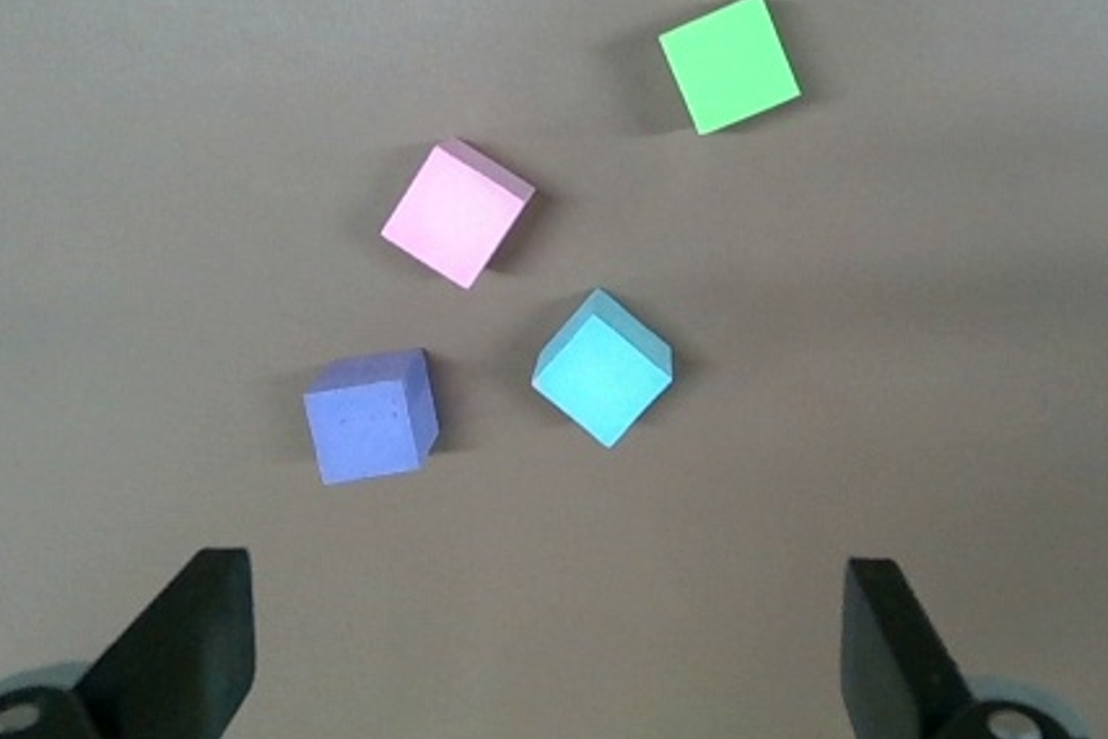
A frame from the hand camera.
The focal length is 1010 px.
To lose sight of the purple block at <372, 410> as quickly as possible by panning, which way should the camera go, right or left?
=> right
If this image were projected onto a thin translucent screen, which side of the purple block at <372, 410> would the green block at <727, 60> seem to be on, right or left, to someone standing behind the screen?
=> left
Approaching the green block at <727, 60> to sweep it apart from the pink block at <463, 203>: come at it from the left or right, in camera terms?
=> left
